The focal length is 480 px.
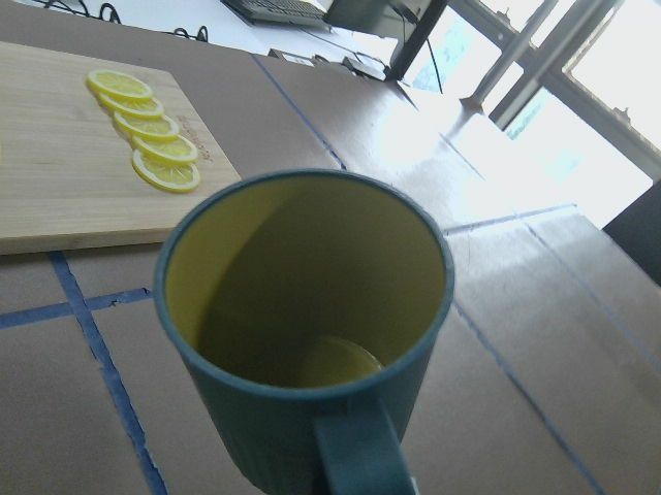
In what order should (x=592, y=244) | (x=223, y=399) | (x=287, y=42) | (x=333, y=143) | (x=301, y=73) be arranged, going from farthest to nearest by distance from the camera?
1. (x=287, y=42)
2. (x=592, y=244)
3. (x=301, y=73)
4. (x=333, y=143)
5. (x=223, y=399)

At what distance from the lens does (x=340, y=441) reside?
99mm

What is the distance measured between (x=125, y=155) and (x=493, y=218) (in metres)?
0.63

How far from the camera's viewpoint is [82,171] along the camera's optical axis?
37.5cm

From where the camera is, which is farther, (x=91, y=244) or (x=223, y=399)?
(x=91, y=244)

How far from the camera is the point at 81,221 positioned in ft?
1.12

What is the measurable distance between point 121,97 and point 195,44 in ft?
0.87

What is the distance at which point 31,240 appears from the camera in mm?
315

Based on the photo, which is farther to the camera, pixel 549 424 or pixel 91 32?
pixel 91 32

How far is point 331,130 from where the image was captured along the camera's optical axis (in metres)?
0.72

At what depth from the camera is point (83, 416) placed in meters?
0.27

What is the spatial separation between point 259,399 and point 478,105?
4.722 feet

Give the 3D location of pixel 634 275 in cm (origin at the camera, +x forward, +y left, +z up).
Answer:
(107.6, -68.5, -6.0)

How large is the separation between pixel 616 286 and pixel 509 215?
0.903ft

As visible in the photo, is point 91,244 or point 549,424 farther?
point 549,424

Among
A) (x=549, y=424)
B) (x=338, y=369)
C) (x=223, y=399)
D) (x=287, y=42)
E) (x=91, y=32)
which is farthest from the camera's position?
(x=287, y=42)

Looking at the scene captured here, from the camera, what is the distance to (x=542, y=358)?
23.49 inches

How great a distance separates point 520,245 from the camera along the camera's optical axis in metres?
0.82

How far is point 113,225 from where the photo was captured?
0.36 metres

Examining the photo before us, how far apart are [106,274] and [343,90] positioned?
0.63 metres

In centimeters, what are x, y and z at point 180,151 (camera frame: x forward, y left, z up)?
(45.1, 14.1, 9.3)

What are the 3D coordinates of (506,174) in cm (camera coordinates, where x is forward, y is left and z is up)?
(106.6, -39.1, 16.6)

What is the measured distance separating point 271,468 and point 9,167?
32.3 cm
